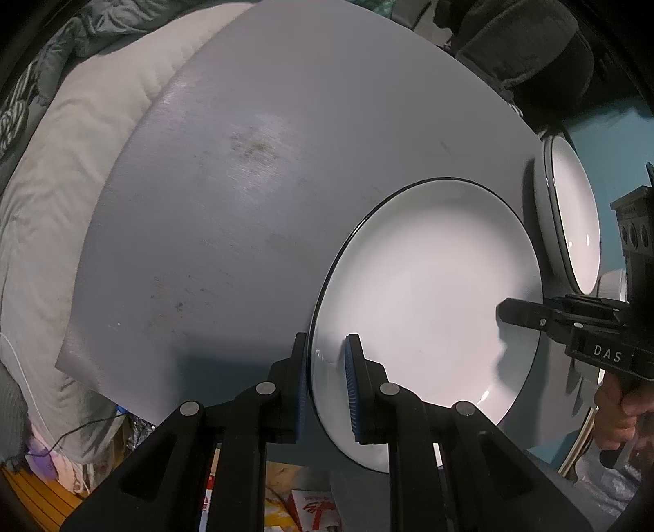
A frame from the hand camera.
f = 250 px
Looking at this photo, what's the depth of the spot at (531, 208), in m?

0.177 m

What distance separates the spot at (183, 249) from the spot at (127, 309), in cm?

4.9 cm

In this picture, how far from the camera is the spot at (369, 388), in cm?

7.8 cm

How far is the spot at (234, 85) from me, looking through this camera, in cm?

11.3 cm

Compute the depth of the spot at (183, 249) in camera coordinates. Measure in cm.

11.2 cm

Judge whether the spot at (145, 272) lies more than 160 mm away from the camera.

no

